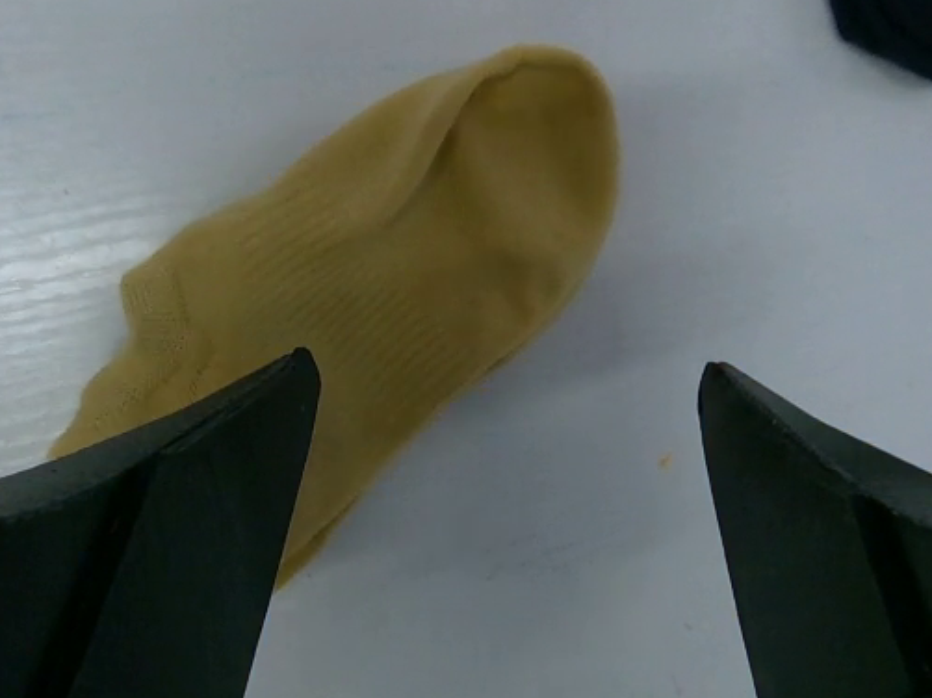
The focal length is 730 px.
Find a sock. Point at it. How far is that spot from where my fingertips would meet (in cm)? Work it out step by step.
Where the fingertips would meet: at (506, 375), depth ≈ 14.9 cm
Sock: at (437, 229), depth ≈ 17.7 cm
Forward = object depth - fingertip depth = 17.7 - 14.9 = 2.8 cm
Right of the fingertips ≈ -1.8 cm
Down from the fingertips ≈ -3.2 cm
Distance = √(forward² + right² + down²) = √(2.8² + (-1.8)² + (-3.2)²) = 4.6 cm
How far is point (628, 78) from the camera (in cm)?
21.1
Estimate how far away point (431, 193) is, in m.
0.173
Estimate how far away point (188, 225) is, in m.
0.167
